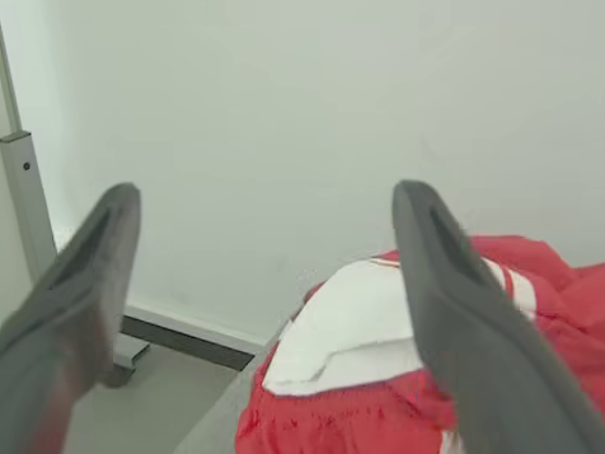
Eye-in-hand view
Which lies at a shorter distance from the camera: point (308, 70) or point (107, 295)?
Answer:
That's point (107, 295).
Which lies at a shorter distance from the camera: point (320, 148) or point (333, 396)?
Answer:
That's point (333, 396).
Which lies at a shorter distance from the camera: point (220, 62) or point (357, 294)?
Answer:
That's point (357, 294).
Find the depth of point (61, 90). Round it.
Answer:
Somewhere near 0.90 metres.
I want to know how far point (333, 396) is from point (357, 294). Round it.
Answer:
Just about 0.05 metres.
